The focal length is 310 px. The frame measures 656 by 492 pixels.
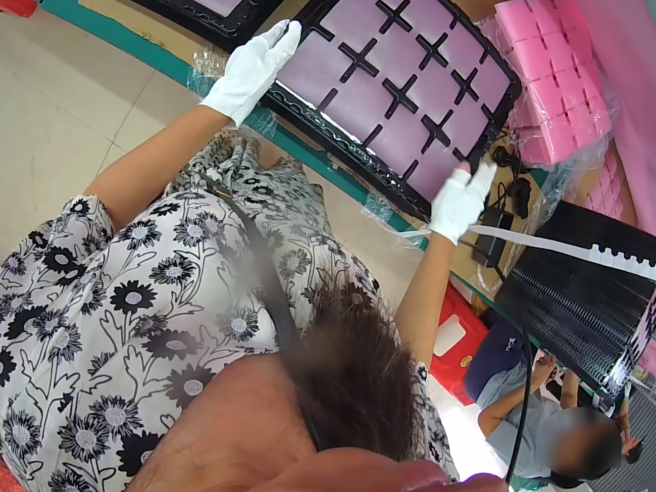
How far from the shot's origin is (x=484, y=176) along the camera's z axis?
0.429 metres

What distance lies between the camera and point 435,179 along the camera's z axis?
476 millimetres

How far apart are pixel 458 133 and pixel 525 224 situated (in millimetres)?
431

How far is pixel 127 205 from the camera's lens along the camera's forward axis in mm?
274

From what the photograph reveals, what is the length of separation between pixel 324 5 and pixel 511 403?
4.467 feet

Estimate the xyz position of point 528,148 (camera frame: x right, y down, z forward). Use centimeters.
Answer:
(46.4, -21.1, 57.4)

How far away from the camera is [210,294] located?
172 millimetres

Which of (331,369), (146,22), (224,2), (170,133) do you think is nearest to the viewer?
(331,369)

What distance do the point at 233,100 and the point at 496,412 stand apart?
127.2cm

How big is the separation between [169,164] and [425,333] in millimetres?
384

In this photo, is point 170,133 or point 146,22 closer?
point 170,133

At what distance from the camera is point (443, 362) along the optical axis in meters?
1.357

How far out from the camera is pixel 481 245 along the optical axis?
0.653 meters

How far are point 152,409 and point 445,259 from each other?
1.299ft

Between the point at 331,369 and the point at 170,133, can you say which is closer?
the point at 331,369

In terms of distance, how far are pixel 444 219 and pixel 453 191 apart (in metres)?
0.042

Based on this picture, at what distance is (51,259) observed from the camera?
145 millimetres

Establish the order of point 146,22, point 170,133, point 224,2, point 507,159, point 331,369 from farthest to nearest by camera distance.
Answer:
point 507,159 → point 146,22 → point 224,2 → point 170,133 → point 331,369

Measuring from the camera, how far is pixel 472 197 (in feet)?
1.351

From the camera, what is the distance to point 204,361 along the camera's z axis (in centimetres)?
13.2

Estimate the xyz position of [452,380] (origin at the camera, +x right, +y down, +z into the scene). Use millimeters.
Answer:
(565, 606, 1222)

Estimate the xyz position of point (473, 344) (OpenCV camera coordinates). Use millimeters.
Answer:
(696, 469, 1308)
